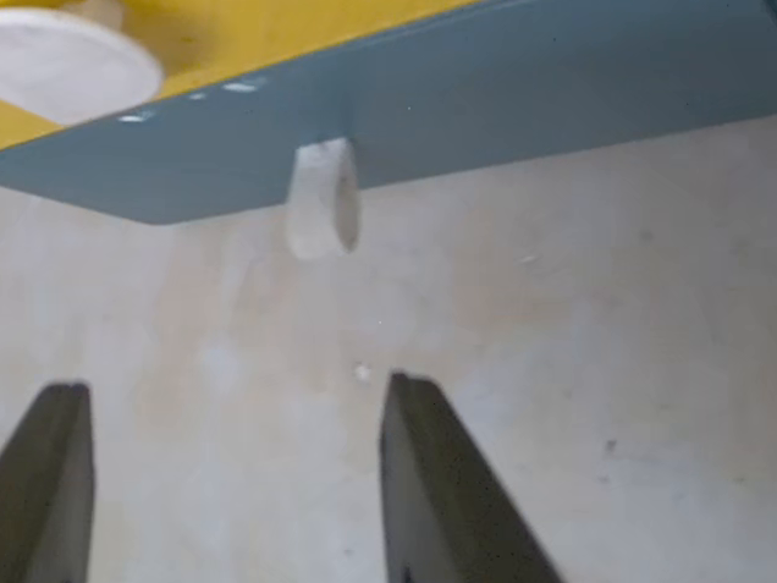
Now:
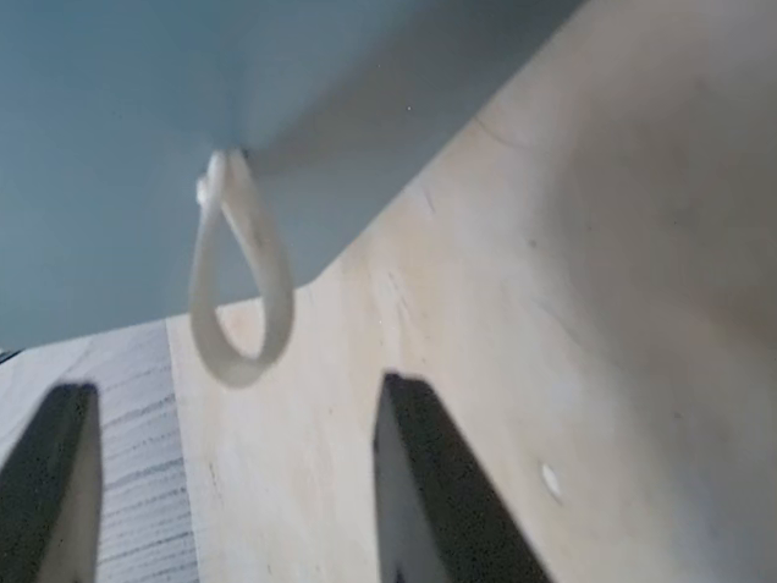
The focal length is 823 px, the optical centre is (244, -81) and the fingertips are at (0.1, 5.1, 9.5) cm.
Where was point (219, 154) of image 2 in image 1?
[342, 139]
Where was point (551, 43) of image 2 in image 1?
[487, 168]
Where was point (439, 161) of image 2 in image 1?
[375, 190]
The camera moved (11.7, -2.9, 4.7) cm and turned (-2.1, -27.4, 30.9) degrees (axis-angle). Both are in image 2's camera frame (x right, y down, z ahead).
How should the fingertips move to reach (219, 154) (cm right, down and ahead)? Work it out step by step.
In image 1: (342, 139)
Lens distortion: small
Corrected for the turn = (342, 139) rotated by (2.1, 27.4, -30.9) degrees = (904, -66)
Shift in x = 904 - 219 = 685 px
Pixels from centre = 904 - 244 = 660 px
Depth = (focal length × move right - pixels from centre × move ahead) / shift = (823 × 11.7 - 660 × 4.7) / 685 = (9629.1 - 3102) / 685 = 6527.1 / 685 = 9.5 cm
Right of the camera ≈ -0.3 cm
Down from the camera ≈ 2.5 cm
Offset = (right, down, depth) - fingertips = (-0.3, 2.5, 9.5) - (0.1, 5.1, 9.5) = (-0.4, -2.6, 0.0) cm
Between the fingers? no
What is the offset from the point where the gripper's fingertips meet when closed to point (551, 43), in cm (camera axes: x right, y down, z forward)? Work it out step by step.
In image 1: (487, 168)
Lens distortion: small
Corrected for the turn = (487, 168) rotated by (2.1, 27.4, -30.9) degrees = (1147, -126)
Shift in x = 1147 - 551 = 596 px
Pixels from centre = 1147 - 244 = 903 px
Depth = (focal length × move right - pixels from centre × move ahead) / shift = (823 × 11.7 - 903 × 4.7) / 596 = (9629.1 - 4244.1) / 596 = 5385 / 596 = 9.0 cm
Right of the camera = (x - centre x) × depth / focal length = (551 - 244) × 9.0 / 823 = 3.4 cm
Down from the camera = (y - centre y) × depth / focal length = (43 - (-81)) × 9.0 / 823 = 1.4 cm
Offset = (right, down, depth) - fingertips = (3.4, 1.4, 9.0) - (0.1, 5.1, 9.5) = (3.3, -3.7, -0.5) cm
Between the fingers? no
